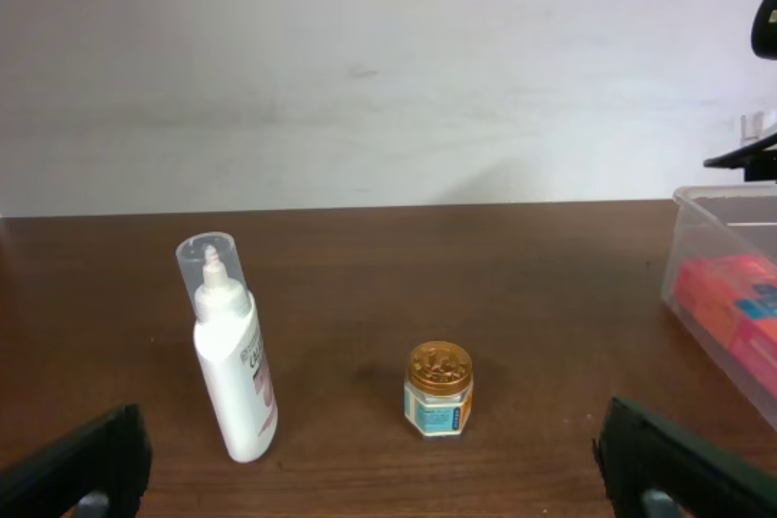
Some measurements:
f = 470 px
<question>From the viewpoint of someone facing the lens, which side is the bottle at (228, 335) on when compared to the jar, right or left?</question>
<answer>Right.</answer>
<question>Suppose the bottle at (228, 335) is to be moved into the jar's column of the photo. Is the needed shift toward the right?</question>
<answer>Yes.</answer>
